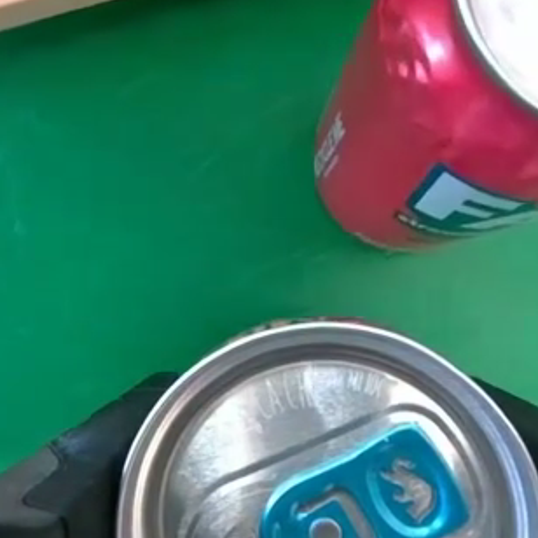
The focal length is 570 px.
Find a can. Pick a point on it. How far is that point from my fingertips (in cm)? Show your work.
Where the fingertips would meet: pixel (316, 400), depth ≈ 11.0 cm
Can: pixel (331, 488), depth ≈ 6.6 cm
Forward = object depth − fingertip depth = 6.6 − 11.0 = -4.4 cm
Right of the fingertips ≈ -0.2 cm
Down from the fingertips ≈ 0.3 cm
Straight-line distance = √(forward² + right² + down²) = √((-4.4)² + (-0.2)² + 0.3²) = 4.4 cm
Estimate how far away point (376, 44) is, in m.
0.105
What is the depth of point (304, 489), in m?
0.066
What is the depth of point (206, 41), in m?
0.200
